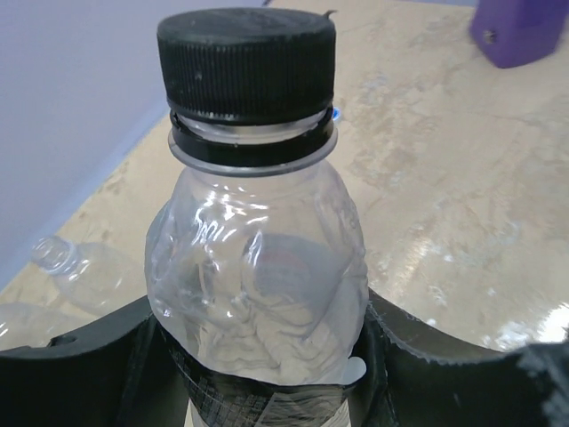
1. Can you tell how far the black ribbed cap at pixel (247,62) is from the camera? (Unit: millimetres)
51mm
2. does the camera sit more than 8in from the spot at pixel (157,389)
no
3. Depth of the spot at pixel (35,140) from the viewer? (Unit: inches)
22.2in
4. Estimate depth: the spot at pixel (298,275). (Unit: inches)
2.6in
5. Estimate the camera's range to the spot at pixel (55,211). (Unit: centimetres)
62.7cm
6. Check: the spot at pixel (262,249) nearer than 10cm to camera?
yes
